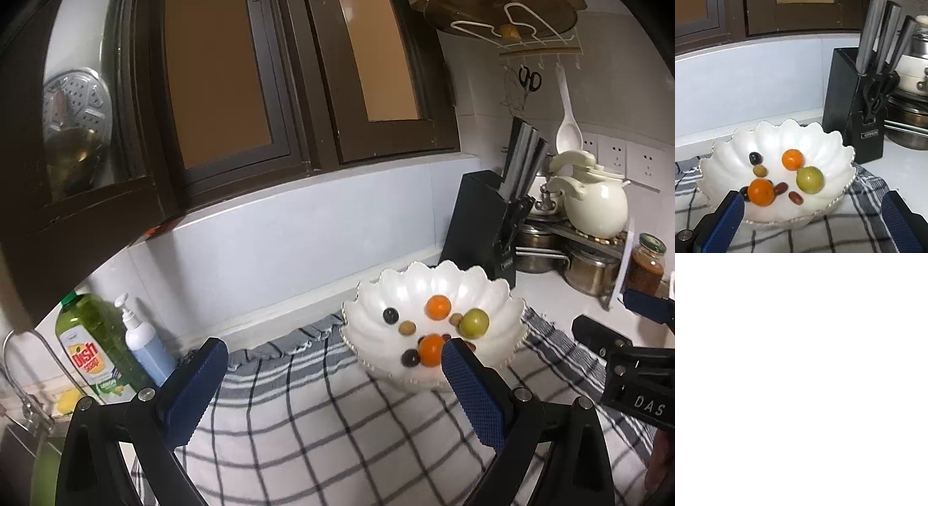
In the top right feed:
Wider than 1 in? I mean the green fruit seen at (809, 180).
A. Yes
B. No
A
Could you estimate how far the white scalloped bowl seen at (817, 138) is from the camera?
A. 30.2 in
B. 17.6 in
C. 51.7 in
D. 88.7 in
B
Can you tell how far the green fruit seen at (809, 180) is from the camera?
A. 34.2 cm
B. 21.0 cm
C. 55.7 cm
A
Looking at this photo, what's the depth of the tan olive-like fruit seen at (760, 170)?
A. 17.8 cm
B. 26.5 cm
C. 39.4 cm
C
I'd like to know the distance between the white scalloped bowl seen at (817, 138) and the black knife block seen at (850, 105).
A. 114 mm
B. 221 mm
A
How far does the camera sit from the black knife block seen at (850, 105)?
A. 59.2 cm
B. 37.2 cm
B
